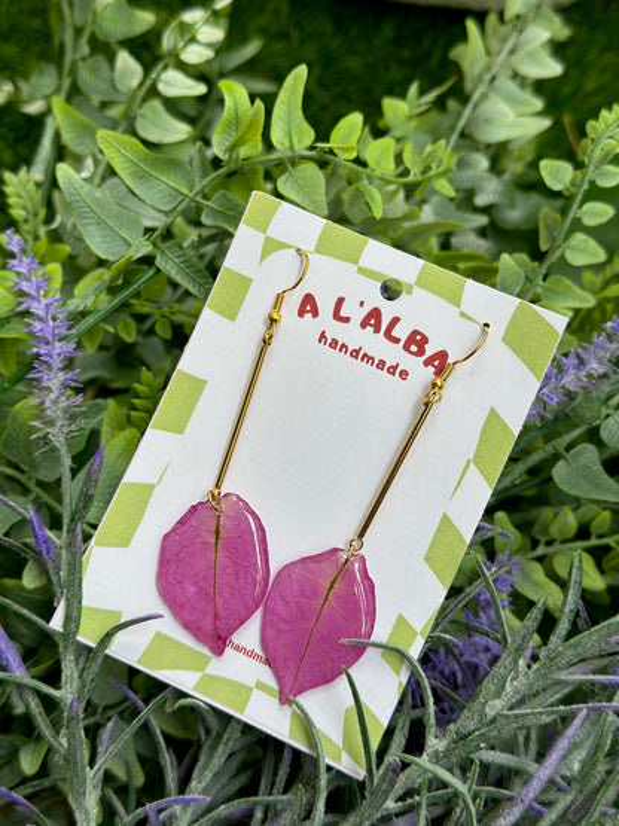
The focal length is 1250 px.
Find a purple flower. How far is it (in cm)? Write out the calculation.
Pixel: (466, 652)
Edges: (436, 722), (515, 558)
Size in the image = √((515 − 436)² + (722 − 558)²) = 182 px
Physical size ≈ 3.8 cm
Distance = focal length × physical size / size in the image = 1250 × 3.8 / 182 = 26.1 cm
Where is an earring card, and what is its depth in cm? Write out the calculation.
Pixel: (320, 457)
Edges: (204, 698), (418, 261)
Size in the image = √((418 − 204)² + (698 − 261)²) = 487 px
Physical size ≈ 9.9 cm
Distance = focal length × physical size / size in the image = 1250 × 9.9 / 487 = 25.4 cm
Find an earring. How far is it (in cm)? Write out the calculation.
Pixel: (219, 542)
Edges: (198, 637), (296, 250)
Size in the image = √((296 − 198)² + (637 − 250)²) = 399 px
Physical size ≈ 8.0 cm
Distance = focal length × physical size / size in the image = 1250 × 8.0 / 399 = 25.1 cm
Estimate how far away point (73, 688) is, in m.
0.232
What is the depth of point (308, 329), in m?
0.256
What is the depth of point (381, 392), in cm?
25.3
